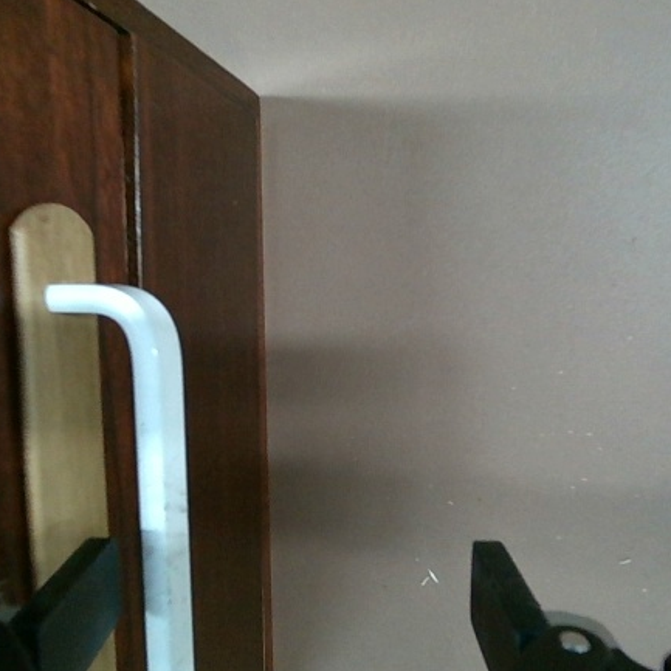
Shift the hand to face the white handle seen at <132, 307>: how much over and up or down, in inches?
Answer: left by 1.5, up by 2.9
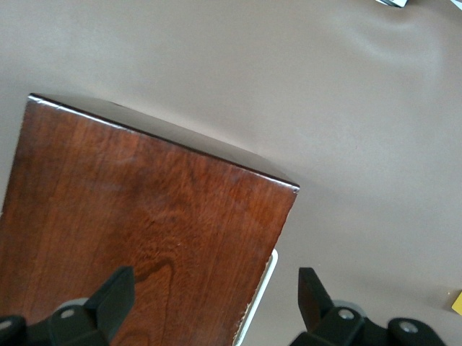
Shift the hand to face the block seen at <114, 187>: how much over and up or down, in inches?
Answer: left by 3.9, up by 1.7
